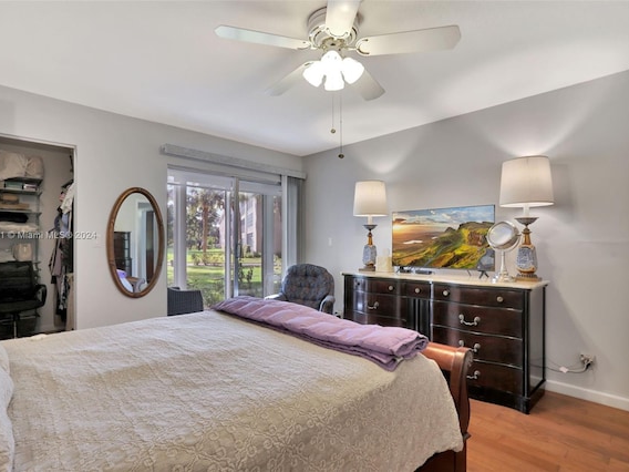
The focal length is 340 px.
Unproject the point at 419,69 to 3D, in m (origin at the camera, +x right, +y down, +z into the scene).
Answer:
(0.76, -1.21, 2.47)

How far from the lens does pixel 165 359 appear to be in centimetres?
141

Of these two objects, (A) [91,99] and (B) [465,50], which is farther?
(A) [91,99]

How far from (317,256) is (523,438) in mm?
3106

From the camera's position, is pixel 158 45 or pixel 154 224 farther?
pixel 154 224

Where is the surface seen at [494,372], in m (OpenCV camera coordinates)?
(1.37, 1.05, 2.60)

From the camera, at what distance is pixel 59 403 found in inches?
39.7

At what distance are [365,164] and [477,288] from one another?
213 centimetres

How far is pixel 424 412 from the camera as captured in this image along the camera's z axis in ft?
4.47

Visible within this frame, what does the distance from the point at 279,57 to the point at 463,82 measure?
1.47m

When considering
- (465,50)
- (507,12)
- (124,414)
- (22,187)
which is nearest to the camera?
(124,414)

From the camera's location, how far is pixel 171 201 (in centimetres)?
399

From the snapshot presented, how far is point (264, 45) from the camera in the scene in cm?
218

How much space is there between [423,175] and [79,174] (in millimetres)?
3420

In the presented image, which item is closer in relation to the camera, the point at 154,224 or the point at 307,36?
the point at 307,36

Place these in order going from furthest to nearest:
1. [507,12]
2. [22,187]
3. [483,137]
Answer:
[22,187]
[483,137]
[507,12]

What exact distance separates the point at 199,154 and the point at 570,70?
3.50 metres

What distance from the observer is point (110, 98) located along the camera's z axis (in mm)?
2956

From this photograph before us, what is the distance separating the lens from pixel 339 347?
151 cm

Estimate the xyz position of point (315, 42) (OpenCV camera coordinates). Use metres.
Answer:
(0.00, -1.08, 1.89)

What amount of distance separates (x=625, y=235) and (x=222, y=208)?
13.1 feet

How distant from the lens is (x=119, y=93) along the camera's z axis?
2.87 meters

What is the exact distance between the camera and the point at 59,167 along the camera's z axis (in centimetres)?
425
